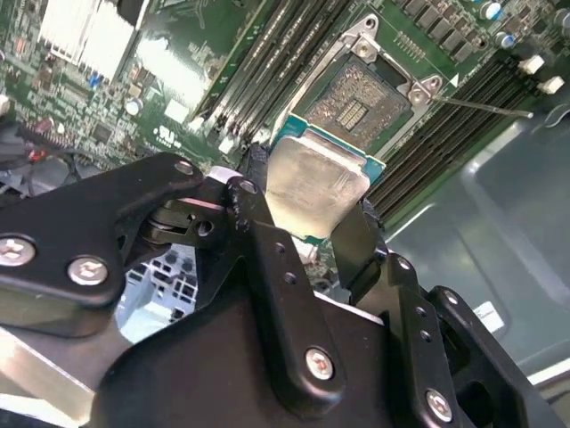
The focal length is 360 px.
Operator: Based on this photo, what's the distance between the cpu near (313,179) and point (190,30), in inches? Leave out the unit.
Robot: 5.2
Operator: Based on this photo, what's the distance between point (270,217) and point (521,308), in inches? Leave out the unit.
Robot: 5.8
Operator: Based on this photo, what's the distance between point (156,299) and point (492,171), in inches? Leave out the unit.
Robot: 9.4
Operator: Based on this photo, what's the distance between point (169,306) and point (501,72), in inches? Leave out the unit.
Robot: 10.0
Operator: please estimate depth for point (501,72)
Answer in inches. Leave out the unit.
Robot: 8.4
Operator: Out of the cpu near (313,179) and point (270,217), which is closer in?
Robot: point (270,217)
Operator: depth of point (492,171)
Answer in inches. Leave out the unit.
Robot: 9.3
